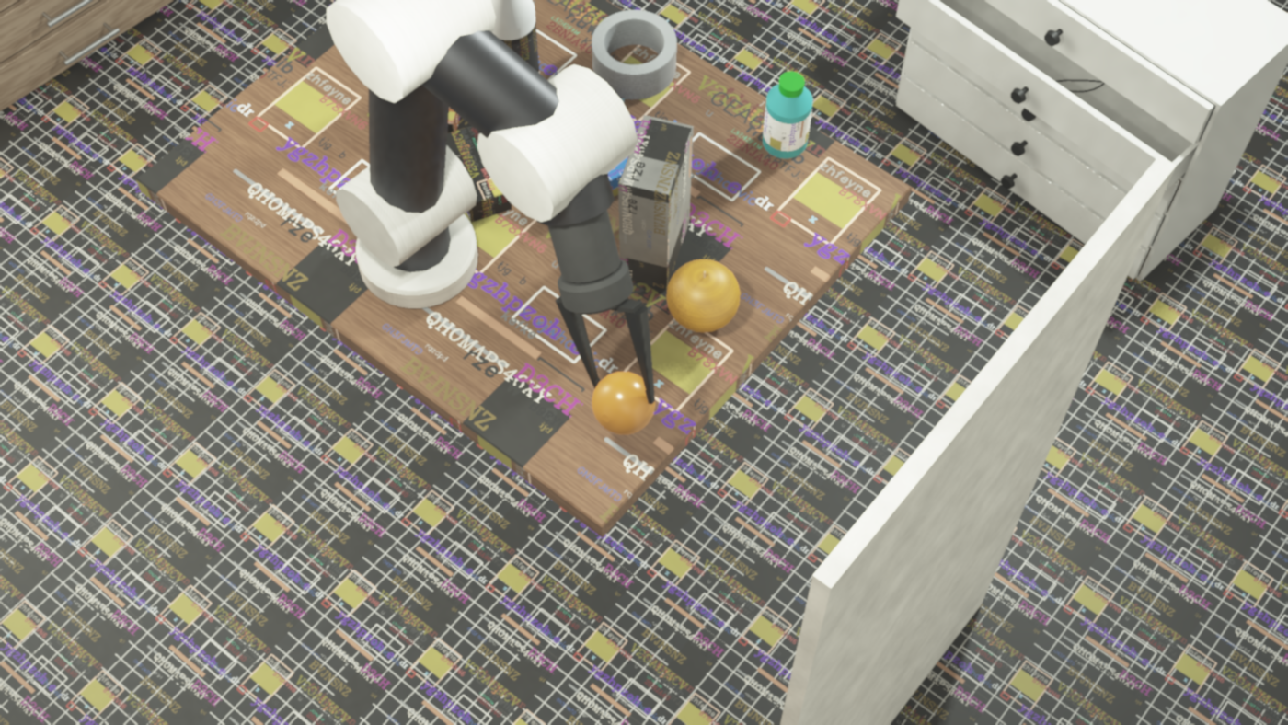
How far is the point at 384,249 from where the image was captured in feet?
6.148

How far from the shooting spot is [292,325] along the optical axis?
300.5 centimetres

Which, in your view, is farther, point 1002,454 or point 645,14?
point 645,14

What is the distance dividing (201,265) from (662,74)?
128.9 centimetres

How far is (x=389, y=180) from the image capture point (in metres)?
1.777

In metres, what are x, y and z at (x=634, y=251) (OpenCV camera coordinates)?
(-0.011, -0.127, 1.927)

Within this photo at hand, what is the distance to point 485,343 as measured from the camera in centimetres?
193.5

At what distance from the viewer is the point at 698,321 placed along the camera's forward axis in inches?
74.61

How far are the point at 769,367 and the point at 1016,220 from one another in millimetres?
568

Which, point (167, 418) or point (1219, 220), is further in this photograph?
point (1219, 220)

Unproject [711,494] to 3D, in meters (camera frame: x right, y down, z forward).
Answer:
(0.114, 0.222, 2.834)

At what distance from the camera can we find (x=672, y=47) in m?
2.103

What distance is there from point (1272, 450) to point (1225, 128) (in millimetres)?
560

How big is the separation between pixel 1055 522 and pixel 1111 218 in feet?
3.923

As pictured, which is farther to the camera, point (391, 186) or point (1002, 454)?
point (1002, 454)

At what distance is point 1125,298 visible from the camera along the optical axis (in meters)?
3.040

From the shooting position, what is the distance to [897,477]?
1.555 meters

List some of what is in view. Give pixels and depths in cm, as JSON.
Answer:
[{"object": "bottle", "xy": [787, 117], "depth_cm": 200.7}]
